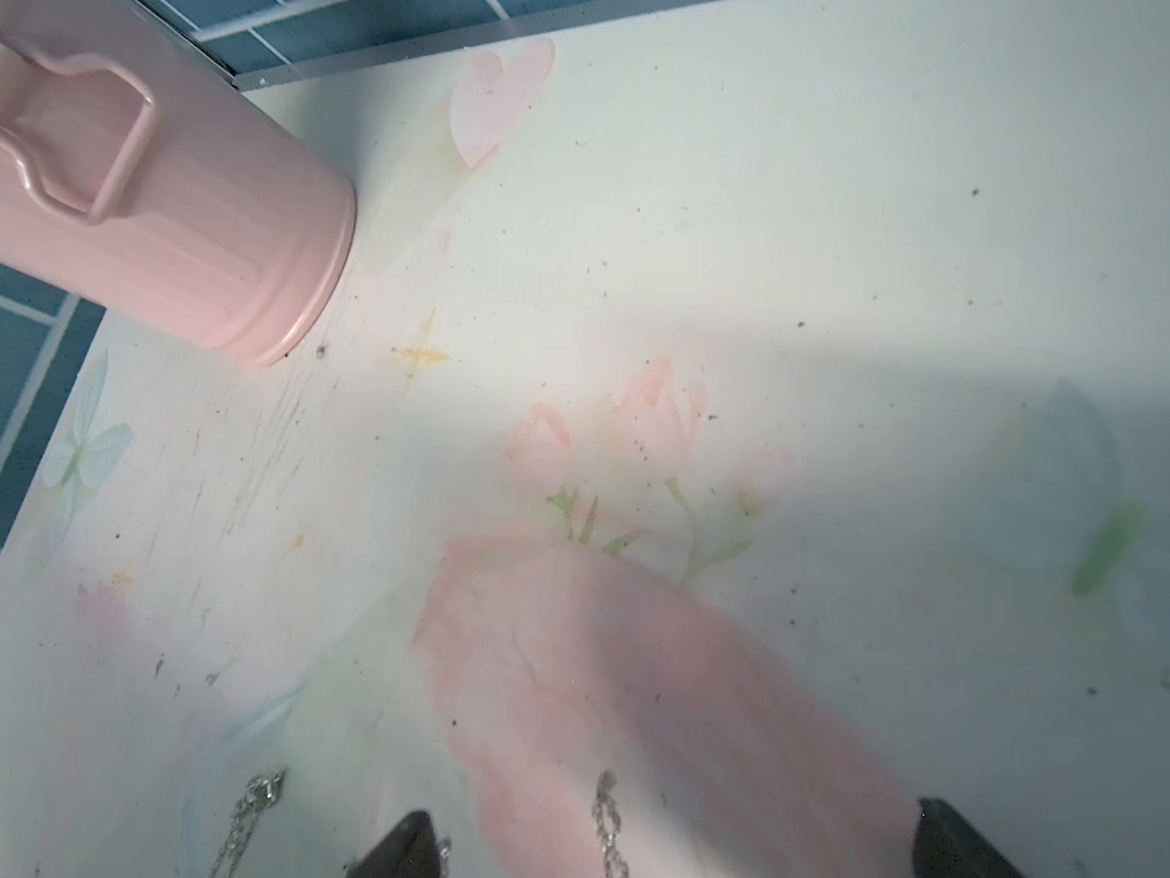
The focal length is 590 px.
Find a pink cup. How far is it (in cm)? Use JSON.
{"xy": [30, 123], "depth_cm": 16.1}
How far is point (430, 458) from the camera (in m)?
0.19
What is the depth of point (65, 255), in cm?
18.6
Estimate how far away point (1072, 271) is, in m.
0.11
